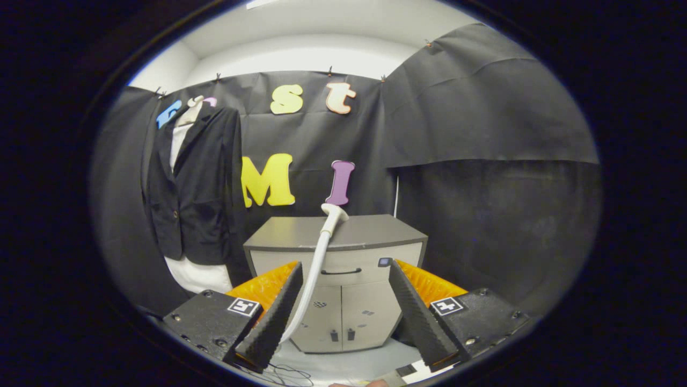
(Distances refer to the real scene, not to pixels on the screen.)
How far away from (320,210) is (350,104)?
0.787m

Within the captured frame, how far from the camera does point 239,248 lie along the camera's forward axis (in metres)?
0.465

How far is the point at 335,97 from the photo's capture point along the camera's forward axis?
2.992ft

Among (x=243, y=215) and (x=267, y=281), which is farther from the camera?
(x=243, y=215)

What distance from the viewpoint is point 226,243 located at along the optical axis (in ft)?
1.412

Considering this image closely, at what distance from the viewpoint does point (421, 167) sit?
782 millimetres

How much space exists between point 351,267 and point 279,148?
0.800 meters

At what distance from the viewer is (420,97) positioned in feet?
2.043

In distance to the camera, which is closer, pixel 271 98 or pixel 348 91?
pixel 271 98

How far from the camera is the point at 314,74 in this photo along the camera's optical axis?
0.868 metres

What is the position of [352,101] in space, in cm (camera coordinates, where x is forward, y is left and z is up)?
(95.3, -2.8, 68.9)

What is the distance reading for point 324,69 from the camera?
2.880 ft

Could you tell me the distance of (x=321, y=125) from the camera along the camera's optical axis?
922mm

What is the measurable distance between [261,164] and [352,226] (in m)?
0.642

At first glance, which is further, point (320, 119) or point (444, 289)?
point (320, 119)

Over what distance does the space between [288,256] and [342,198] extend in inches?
26.02

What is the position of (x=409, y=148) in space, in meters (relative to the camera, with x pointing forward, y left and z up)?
(0.753, -0.289, 0.259)
